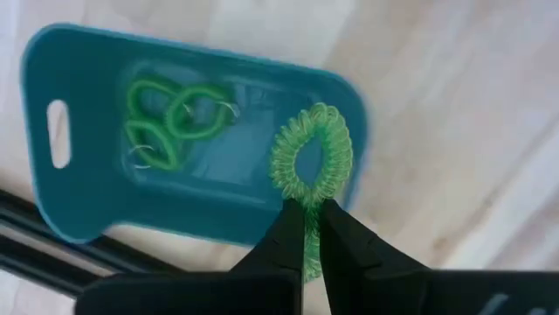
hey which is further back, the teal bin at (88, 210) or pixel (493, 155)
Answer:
Pixel (493, 155)
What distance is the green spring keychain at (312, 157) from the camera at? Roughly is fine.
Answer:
23 cm
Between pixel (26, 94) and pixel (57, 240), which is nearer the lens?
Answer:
Pixel (26, 94)
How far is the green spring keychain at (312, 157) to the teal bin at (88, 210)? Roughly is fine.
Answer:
17 cm
